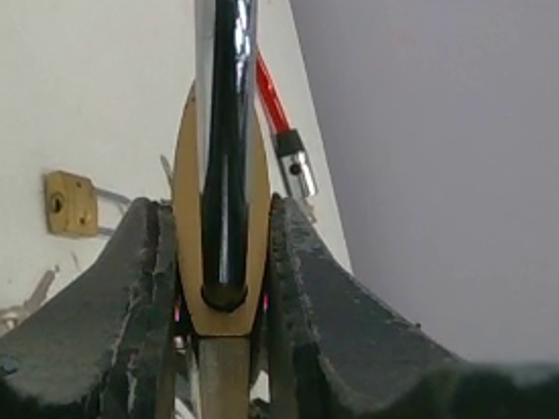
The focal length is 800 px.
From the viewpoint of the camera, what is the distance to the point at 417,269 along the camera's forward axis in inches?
33.75

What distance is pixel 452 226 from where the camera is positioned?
84.6 centimetres

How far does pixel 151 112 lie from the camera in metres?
0.496

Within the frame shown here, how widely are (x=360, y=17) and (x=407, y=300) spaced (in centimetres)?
31.0

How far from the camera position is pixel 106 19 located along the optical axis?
467 mm

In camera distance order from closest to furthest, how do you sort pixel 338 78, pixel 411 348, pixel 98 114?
pixel 411 348
pixel 98 114
pixel 338 78

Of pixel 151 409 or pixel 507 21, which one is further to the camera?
pixel 507 21

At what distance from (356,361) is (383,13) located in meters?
0.832

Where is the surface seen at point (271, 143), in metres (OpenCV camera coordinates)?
(-0.007, -0.058, 0.693)

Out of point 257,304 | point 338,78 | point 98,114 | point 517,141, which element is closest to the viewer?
point 257,304

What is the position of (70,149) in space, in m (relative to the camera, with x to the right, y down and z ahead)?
(-0.107, -0.031, 0.401)

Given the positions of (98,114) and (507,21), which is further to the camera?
(507,21)

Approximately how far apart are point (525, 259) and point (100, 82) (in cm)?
52.7

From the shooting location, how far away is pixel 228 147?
0.329ft

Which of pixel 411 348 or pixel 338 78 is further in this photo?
pixel 338 78

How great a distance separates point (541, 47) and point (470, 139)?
4.61 inches

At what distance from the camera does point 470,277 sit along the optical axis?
840 millimetres

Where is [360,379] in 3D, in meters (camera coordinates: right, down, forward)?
(0.007, 0.014, 0.068)

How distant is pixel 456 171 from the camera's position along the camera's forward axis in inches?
33.26

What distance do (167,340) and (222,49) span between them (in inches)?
1.60

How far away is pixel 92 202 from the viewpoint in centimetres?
39.0

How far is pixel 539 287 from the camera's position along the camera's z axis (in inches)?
32.24

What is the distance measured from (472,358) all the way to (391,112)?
0.872ft
